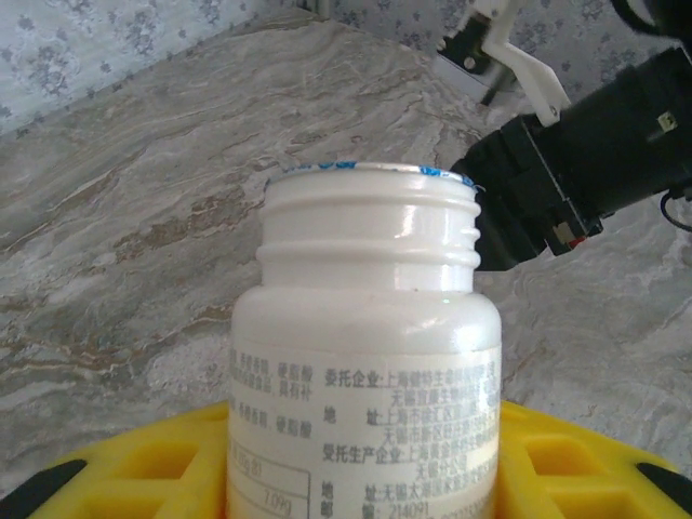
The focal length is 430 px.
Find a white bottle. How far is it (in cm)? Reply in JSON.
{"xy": [368, 281], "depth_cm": 5.8}
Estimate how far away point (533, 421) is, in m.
0.074
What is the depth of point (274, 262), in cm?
6.3
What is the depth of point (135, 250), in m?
0.341
